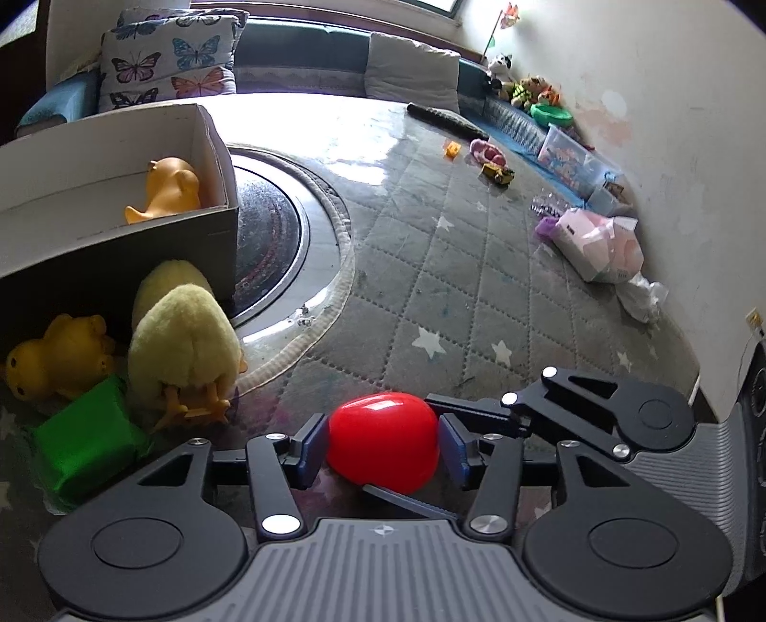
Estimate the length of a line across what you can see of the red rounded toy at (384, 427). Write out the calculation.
True span ≈ 4.3 cm
Opposite edges: (381, 486), (386, 392)
Span in pixels = √((386 - 381)² + (486 - 392)²) = 94 px
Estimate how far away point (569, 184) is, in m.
1.623
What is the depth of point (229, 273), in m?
0.195
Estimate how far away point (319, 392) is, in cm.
19.3
